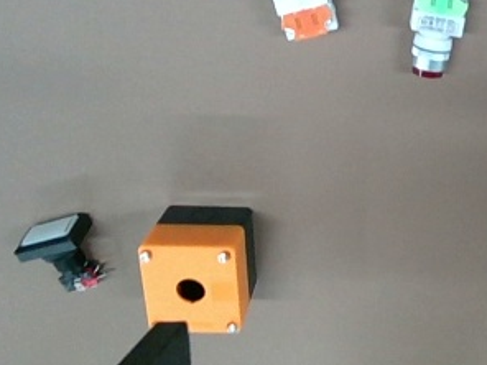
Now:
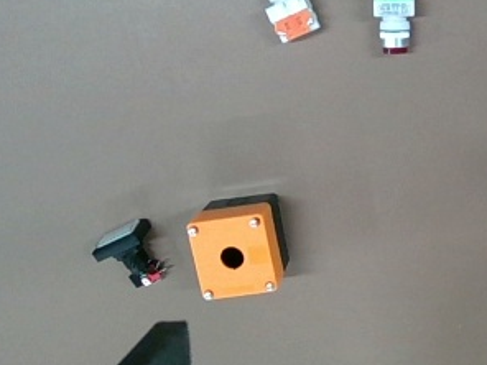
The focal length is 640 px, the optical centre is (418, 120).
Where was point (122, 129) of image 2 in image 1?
[66, 106]
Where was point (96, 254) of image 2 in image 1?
[20, 253]
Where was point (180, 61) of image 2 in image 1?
[150, 35]
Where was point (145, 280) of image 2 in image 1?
[79, 285]
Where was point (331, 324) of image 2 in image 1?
[294, 354]
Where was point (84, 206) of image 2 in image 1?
[9, 189]
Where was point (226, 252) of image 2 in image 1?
[183, 283]
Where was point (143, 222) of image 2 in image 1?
[83, 219]
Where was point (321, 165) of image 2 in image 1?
[311, 185]
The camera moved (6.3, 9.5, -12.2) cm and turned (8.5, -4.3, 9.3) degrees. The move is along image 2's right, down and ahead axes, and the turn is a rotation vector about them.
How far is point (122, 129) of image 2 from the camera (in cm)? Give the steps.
Same point in image 1: (66, 106)
Lens distortion: small
With the camera's turn undone = (66, 106) rotated by (-8.5, 4.3, -9.3) degrees = (132, 252)
Disparity in y = 252 - 129 = 123 px
Pixels from centre = 252 - 120 = 132 px
Depth = (focal length × move down - pixels from centre × move ahead) / disparity = (640 × 9.5 - 132 × (-12.2)) / 123 = (6080 - (-1610.4)) / 123 = 7690.4 / 123 = 62.5 cm
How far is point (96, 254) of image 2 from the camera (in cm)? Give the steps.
Same point in image 1: (20, 253)
Lens distortion: small
With the camera's turn undone = (20, 253) rotated by (-8.5, 4.3, -9.3) degrees = (100, 408)
Disparity in y = 408 - 254 = 154 px
Pixels from centre = 408 - 120 = 288 px
Depth = (focal length × move down - pixels from centre × move ahead) / disparity = (640 × 9.5 - 288 × (-12.2)) / 154 = (6080 - (-3513.6)) / 154 = 9593.6 / 154 = 62.3 cm
